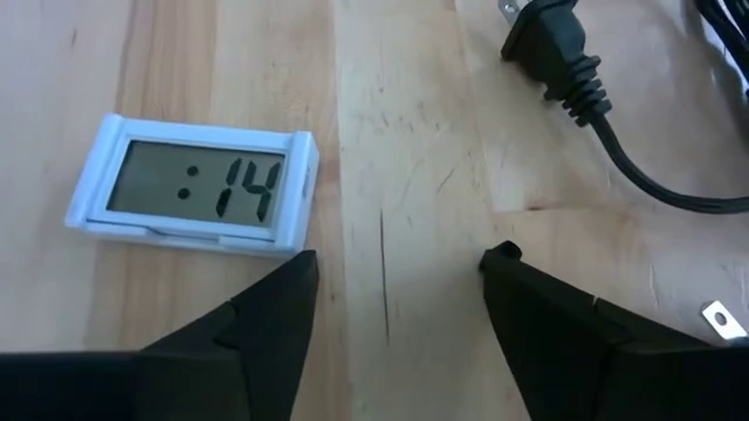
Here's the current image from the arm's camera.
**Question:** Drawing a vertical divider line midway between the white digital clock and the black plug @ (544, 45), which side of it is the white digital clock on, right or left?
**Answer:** left

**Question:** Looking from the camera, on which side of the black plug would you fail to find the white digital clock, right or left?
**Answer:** right

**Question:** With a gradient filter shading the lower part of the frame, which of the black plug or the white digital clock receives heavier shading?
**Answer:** the white digital clock

